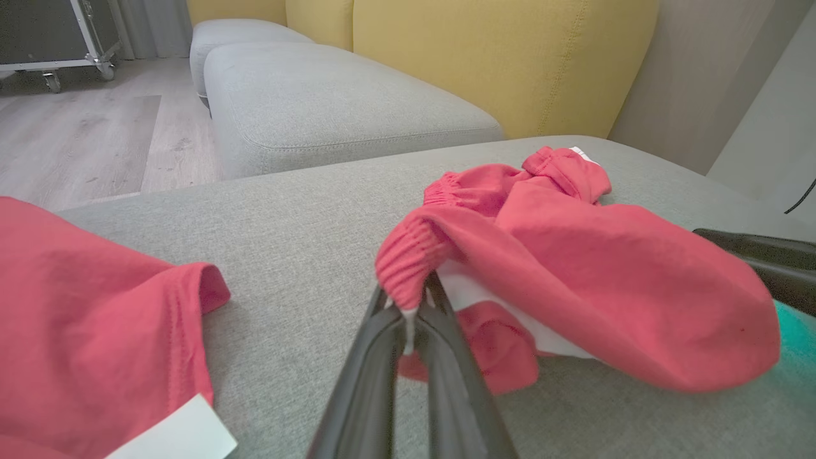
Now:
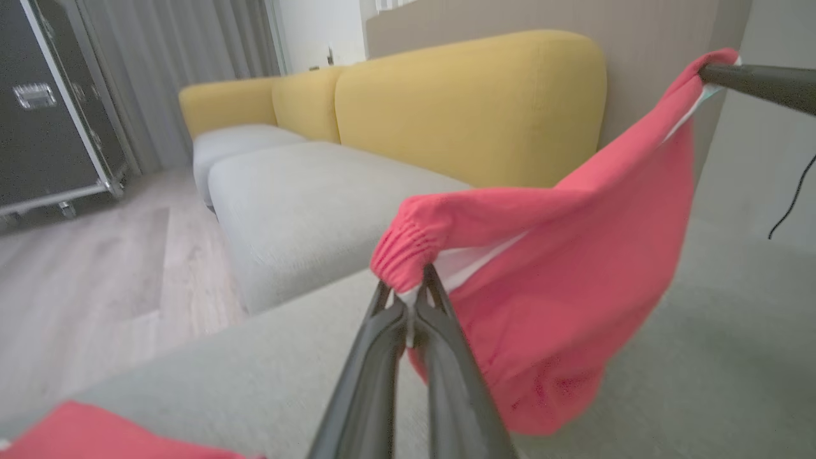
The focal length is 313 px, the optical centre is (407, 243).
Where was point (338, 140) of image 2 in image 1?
[350, 47]
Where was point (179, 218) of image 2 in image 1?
[170, 108]
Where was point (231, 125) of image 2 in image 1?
[237, 17]
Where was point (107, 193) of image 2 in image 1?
[95, 68]
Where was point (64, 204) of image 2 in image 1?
[47, 72]
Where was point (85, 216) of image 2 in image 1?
[71, 91]
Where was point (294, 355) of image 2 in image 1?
[269, 207]
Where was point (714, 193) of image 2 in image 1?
[728, 173]
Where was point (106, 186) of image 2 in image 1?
[94, 60]
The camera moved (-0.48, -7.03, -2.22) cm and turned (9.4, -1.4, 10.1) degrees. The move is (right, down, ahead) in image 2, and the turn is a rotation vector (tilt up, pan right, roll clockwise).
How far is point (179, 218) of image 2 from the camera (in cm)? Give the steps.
Match in image 1: (170, 108)
Lens distortion: too large to triangulate
Depth ≈ 164.6 cm
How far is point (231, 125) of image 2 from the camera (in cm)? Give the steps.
Match in image 1: (237, 17)
Lens distortion: too large to triangulate
Depth ≈ 227.6 cm
